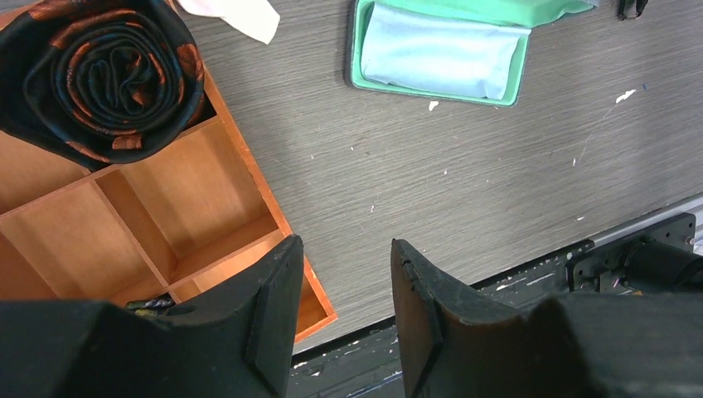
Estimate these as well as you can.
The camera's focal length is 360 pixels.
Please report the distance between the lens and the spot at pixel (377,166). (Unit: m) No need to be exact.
About 0.31 m
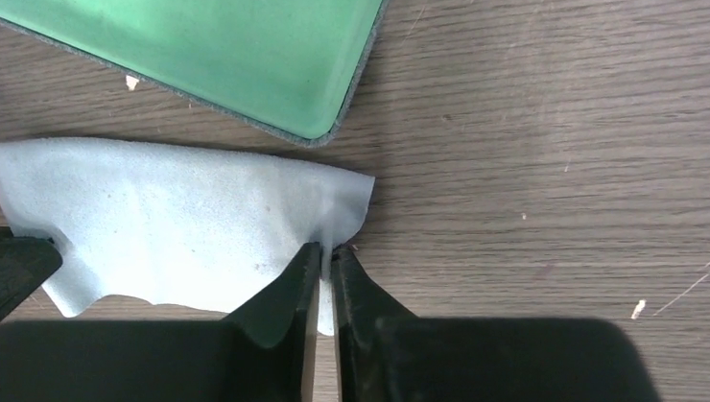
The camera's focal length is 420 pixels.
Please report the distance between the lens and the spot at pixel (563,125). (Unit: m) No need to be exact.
About 0.12 m
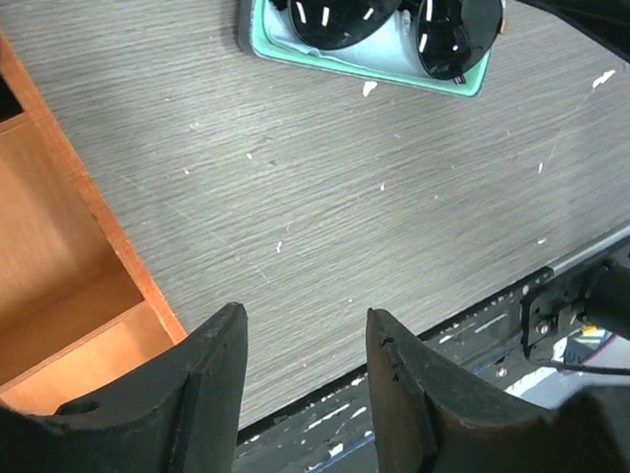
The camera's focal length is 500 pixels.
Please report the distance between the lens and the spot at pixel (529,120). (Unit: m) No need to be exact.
About 0.37 m
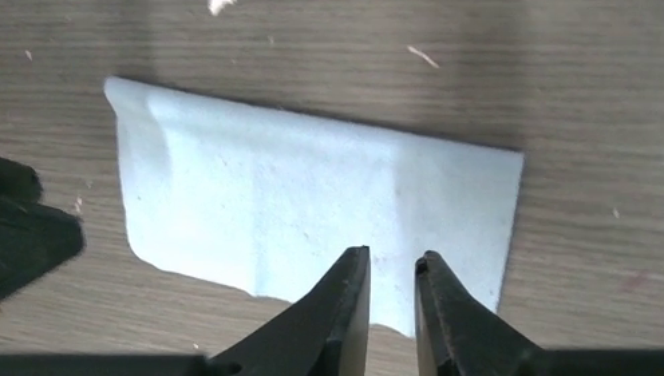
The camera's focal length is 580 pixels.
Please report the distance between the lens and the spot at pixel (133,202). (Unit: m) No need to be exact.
About 0.22 m
